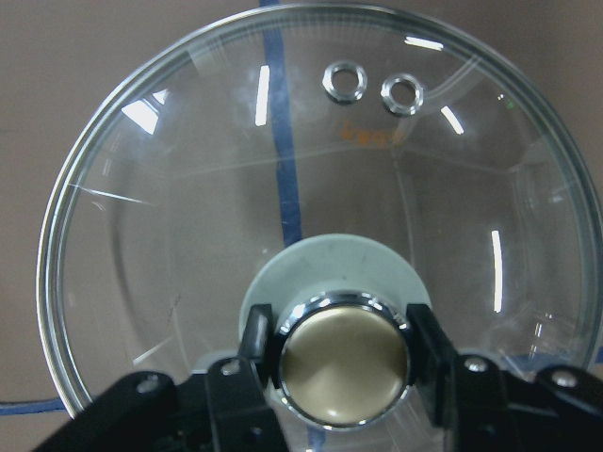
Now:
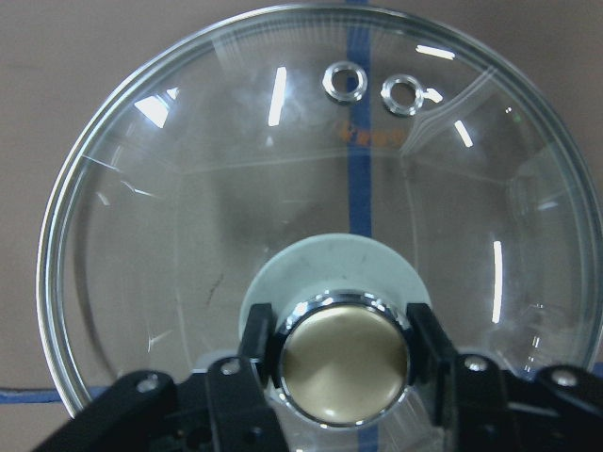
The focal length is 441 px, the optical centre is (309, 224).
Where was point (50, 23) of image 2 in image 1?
[35, 107]
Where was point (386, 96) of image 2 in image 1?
moved
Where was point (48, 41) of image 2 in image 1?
[35, 121]
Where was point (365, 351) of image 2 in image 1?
moved
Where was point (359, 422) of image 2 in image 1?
moved
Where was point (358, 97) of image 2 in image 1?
moved
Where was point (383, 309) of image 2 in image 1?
moved
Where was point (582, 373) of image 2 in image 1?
on the gripper
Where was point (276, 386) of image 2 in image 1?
moved
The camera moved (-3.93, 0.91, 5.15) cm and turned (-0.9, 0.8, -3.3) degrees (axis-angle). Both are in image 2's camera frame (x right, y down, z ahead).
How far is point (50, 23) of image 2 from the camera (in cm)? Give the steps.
Same point in image 1: (35, 107)
Lens distortion: small
Corrected for the turn = (35, 107) rotated by (0.9, -0.8, 3.3) degrees = (33, 82)
Parallax in y = 82 − 23 = 59 px
Pixels from centre = 82 − 224 = -142 px
Depth = (focal length × move down − pixels from centre × move ahead) / parallax = (441 × 0.91 − (-142) × 5.15) / 59 = (401.31 − (-731.3)) / 59 = 1132.61 / 59 = 19.2 cm
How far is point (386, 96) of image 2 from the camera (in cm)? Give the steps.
Same point in image 1: it moved, so can't triangulate
Estimated depth ≈ 18.6 cm
